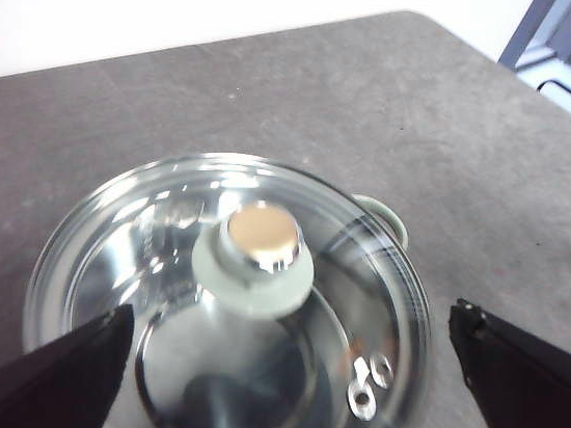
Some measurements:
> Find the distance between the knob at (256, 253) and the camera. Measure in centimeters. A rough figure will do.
Roughly 25 cm.
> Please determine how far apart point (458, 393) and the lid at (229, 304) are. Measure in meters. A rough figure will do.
It comes to 0.28 m.
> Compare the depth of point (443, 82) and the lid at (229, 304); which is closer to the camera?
the lid at (229, 304)
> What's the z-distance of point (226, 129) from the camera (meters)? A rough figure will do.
I'd estimate 0.62 m.
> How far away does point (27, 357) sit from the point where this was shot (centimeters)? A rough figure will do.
Depth: 10 cm.
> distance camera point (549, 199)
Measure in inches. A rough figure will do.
Close to 26 in.
